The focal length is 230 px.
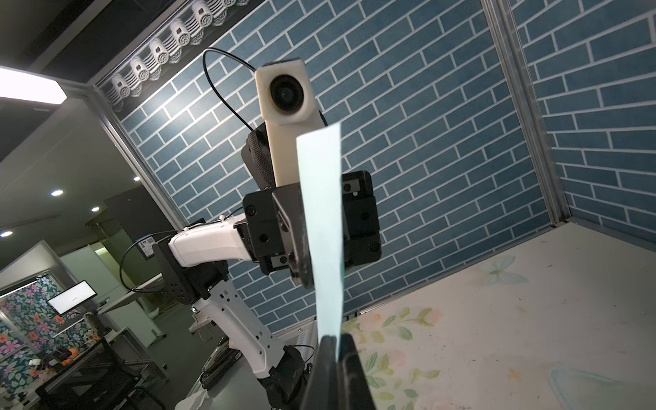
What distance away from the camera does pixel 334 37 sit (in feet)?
1.855

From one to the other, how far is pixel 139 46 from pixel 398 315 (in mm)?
942

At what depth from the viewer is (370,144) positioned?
2.076ft

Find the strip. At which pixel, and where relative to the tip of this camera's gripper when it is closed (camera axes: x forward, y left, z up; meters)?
(321, 213), offset (-0.016, 0.004, 0.050)

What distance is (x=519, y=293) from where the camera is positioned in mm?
495

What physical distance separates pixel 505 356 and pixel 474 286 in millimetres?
182

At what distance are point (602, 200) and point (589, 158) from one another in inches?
3.94

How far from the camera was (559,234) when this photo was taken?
56.9cm

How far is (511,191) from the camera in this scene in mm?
651

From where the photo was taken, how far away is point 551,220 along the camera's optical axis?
65.7 centimetres

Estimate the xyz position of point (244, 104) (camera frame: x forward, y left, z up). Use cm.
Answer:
(62.0, 23.4, 27.1)

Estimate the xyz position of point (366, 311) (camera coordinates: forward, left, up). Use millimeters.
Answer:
(711, -107, -283)

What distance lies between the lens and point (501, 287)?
1.730ft

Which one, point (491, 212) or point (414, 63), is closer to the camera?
point (414, 63)

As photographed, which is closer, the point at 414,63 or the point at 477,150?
the point at 414,63

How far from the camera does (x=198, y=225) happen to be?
0.386m

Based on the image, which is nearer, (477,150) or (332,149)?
(332,149)

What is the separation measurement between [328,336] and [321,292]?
0.016 metres
